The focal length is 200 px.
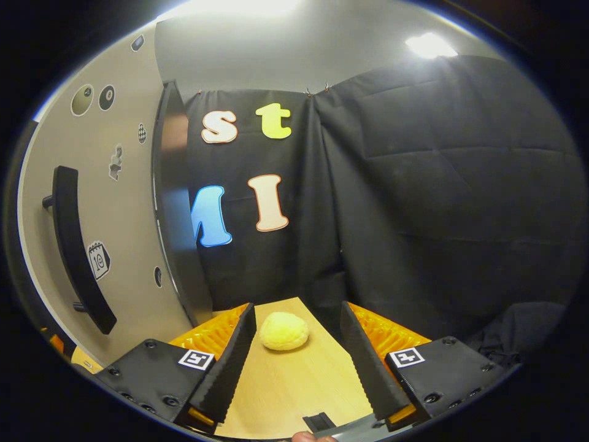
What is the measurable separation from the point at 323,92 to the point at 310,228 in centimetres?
97.9

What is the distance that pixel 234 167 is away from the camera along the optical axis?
2.927ft

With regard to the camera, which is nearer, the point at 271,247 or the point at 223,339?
the point at 223,339

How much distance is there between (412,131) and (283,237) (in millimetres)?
841

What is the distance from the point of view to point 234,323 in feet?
0.363

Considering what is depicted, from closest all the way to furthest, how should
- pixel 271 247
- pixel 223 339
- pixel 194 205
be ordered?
1. pixel 223 339
2. pixel 194 205
3. pixel 271 247

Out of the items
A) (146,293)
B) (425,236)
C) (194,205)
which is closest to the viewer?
(146,293)

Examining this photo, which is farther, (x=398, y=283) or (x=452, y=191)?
(x=398, y=283)

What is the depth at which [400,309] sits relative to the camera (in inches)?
28.53

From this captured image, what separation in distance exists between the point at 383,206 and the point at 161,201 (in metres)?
0.814

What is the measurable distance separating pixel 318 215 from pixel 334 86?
91.2 centimetres

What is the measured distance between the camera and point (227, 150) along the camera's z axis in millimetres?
877

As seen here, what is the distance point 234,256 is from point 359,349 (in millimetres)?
878

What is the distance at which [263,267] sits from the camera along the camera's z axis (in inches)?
37.23

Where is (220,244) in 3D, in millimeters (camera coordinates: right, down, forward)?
(-345, 124, 866)

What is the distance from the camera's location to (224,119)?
2.830ft

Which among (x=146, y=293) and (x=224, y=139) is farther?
(x=224, y=139)

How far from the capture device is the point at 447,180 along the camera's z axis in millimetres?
567

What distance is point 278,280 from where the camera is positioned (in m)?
0.974

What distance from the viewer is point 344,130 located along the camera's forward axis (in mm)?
903

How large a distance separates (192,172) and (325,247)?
77.6 cm

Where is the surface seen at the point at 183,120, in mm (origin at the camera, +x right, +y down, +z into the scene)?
(-380, -397, 512)

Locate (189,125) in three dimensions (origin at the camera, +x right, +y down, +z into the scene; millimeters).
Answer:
(-529, -548, 776)
